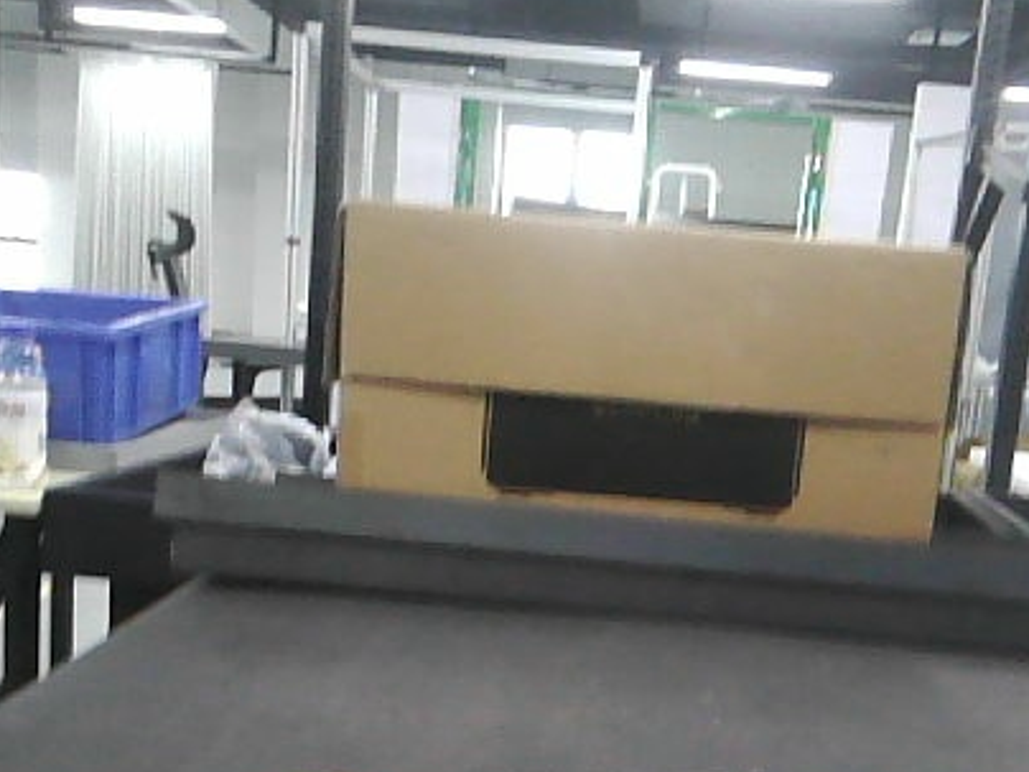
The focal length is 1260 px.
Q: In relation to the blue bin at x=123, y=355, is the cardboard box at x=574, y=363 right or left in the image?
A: Right
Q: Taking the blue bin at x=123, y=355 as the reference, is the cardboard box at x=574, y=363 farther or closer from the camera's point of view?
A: Closer
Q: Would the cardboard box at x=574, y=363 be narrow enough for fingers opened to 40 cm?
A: Yes
